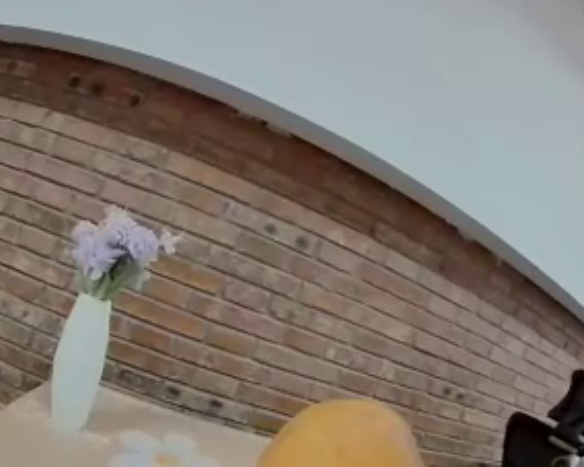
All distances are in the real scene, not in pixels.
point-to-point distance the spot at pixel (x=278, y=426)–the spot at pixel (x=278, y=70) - 87.1 cm
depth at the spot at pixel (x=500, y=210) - 76.2 cm
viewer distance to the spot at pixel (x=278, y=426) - 72.0 cm
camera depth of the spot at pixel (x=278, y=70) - 71.0 cm
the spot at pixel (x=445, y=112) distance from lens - 76.8 cm
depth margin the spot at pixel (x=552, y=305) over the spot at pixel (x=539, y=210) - 12.5 cm
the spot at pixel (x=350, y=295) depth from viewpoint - 80.5 cm
